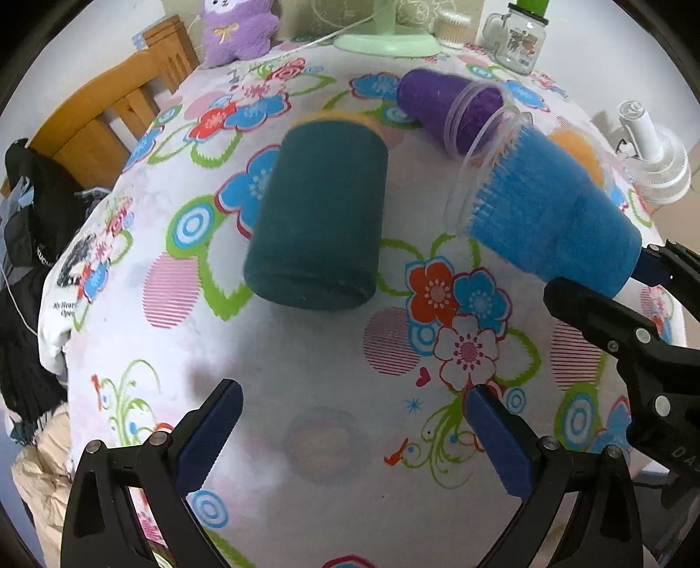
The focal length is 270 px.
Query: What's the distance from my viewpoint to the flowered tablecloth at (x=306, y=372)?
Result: 143 millimetres
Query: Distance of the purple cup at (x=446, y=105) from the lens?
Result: 141 millimetres
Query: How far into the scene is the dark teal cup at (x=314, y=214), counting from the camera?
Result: 113 millimetres
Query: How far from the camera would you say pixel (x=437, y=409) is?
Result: 134 millimetres
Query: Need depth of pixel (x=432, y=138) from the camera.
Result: 194 millimetres
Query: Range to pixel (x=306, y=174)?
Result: 118 millimetres
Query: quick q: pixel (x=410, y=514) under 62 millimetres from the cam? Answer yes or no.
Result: No
